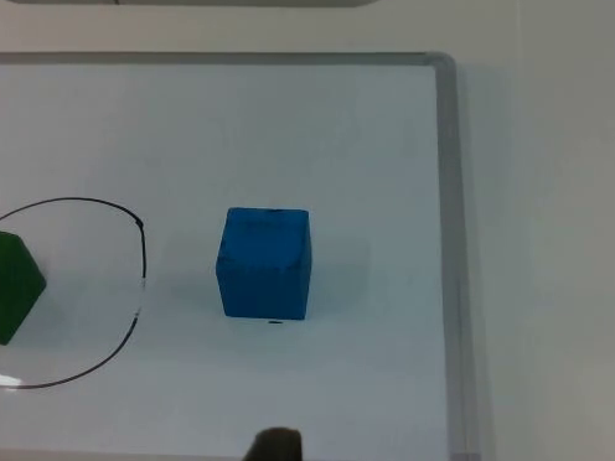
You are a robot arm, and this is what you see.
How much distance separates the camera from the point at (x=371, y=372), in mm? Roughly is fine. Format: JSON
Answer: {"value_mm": 445}
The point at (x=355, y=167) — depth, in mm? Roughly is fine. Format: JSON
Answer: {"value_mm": 569}
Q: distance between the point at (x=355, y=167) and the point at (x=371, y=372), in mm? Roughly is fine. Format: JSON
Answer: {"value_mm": 181}
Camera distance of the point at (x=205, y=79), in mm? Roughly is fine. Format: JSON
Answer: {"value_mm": 655}
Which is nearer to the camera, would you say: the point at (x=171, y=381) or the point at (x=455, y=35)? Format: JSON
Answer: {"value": "point at (x=171, y=381)"}
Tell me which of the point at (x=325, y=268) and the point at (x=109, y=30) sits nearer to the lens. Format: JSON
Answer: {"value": "point at (x=325, y=268)"}
